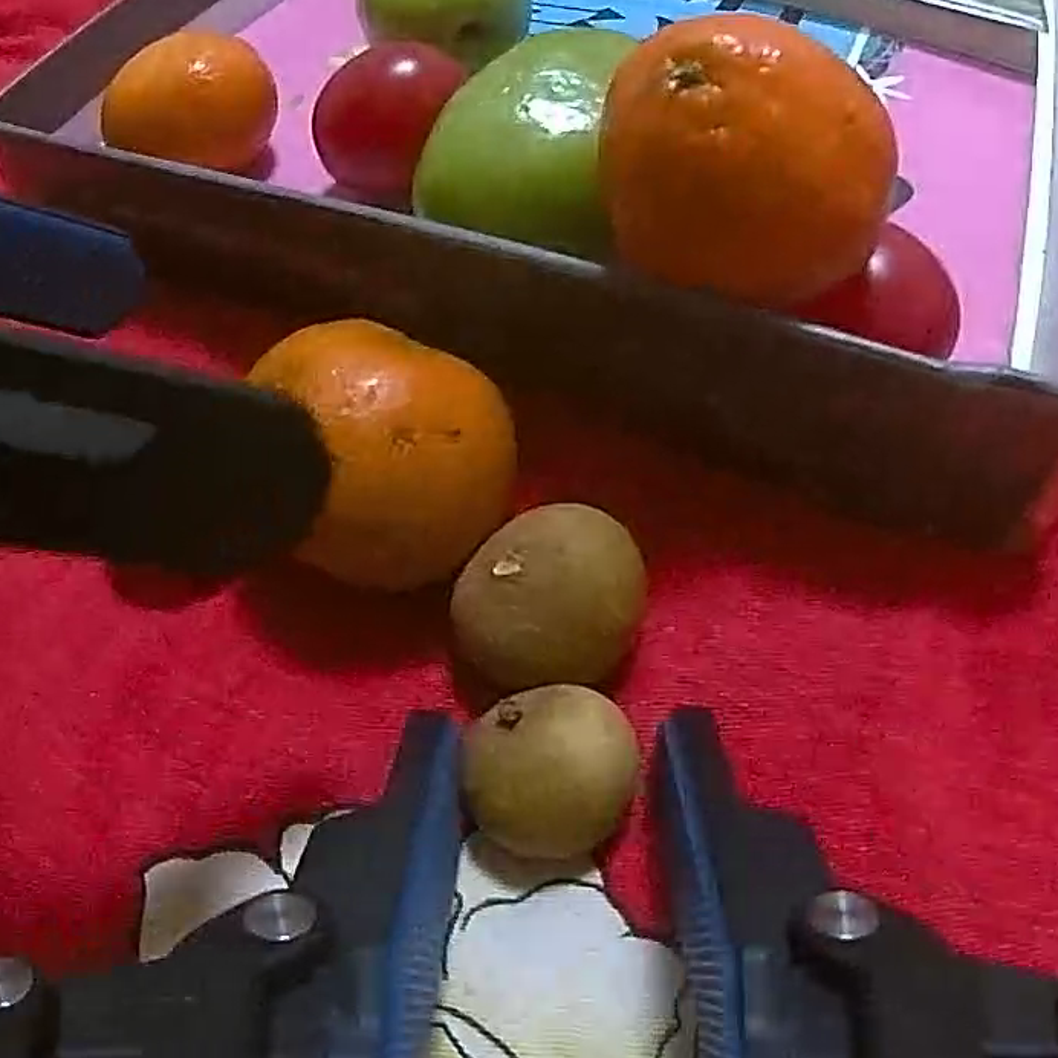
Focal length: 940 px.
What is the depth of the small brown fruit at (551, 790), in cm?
12.0
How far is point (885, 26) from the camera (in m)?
0.22
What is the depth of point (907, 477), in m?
0.13
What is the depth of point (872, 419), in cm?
12.3
